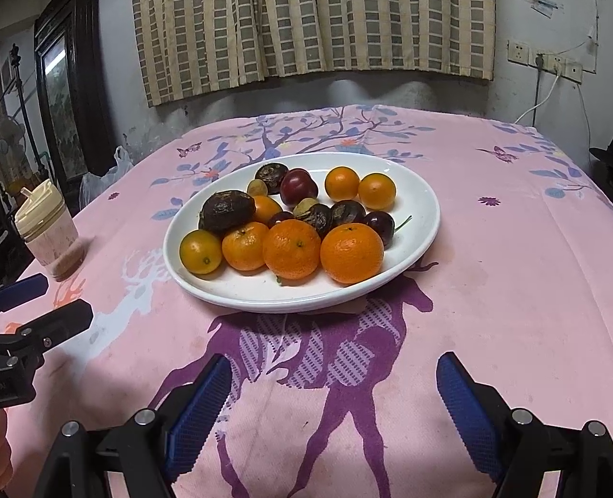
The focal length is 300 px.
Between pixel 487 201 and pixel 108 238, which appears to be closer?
pixel 487 201

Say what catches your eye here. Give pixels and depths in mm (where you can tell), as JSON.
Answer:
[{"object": "dark cabinet", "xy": [66, 81]}, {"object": "yellow-green citrus", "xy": [201, 252], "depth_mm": 221}, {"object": "brownish drink", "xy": [49, 229]}, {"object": "white oval plate", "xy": [422, 225]}]

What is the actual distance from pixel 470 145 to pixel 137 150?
1.30 m

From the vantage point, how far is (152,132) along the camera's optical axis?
116.2 centimetres

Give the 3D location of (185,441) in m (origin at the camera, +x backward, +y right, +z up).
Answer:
(-0.066, -0.037, -0.054)

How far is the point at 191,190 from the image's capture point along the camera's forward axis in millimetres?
416

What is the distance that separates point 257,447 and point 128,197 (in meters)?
0.47

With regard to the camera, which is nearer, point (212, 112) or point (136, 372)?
point (136, 372)

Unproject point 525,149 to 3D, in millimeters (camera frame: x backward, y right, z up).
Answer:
(-405, 387, 193)

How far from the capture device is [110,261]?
0.30 m

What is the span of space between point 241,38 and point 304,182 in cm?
84.5

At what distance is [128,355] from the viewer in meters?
0.20

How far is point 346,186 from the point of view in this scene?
28.8 centimetres

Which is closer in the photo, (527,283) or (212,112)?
(527,283)

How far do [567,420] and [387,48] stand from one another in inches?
41.77

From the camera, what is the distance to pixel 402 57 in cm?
83.4

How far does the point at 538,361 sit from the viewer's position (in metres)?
0.14

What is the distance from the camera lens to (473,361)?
151 mm
